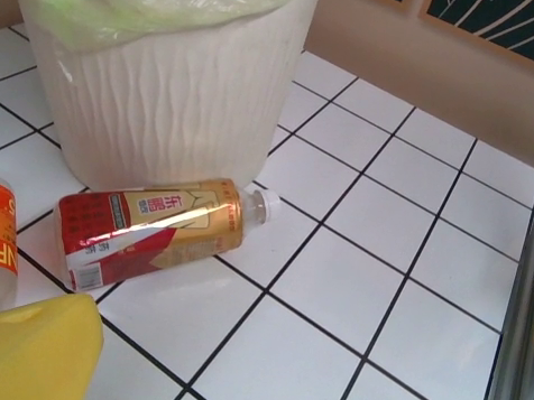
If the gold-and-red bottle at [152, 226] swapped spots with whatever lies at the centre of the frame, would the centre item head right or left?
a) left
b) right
a
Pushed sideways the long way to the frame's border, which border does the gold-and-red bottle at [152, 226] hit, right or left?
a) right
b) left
a
